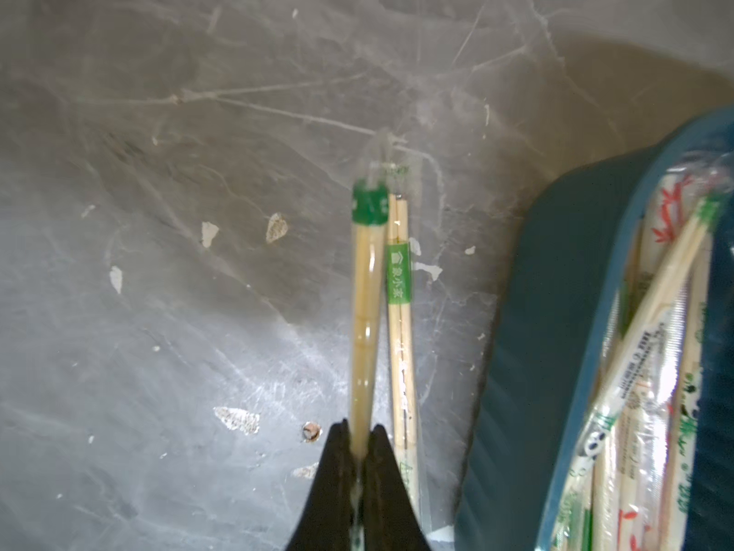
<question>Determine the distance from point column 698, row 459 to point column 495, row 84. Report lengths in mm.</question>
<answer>Point column 698, row 459 and point column 495, row 84 are 232 mm apart.</answer>
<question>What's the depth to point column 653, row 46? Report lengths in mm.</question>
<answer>Point column 653, row 46 is at a depth of 162 mm.</answer>
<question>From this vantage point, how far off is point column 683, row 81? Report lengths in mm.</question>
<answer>Along the camera's viewing axis, point column 683, row 81 is 169 mm out.</answer>
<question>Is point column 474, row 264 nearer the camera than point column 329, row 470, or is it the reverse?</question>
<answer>For point column 474, row 264 versus point column 329, row 470, closer to the camera is point column 329, row 470.</answer>
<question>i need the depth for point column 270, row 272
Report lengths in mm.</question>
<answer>In this image, the depth of point column 270, row 272 is roughly 139 mm.</answer>
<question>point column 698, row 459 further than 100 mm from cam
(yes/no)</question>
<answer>yes</answer>
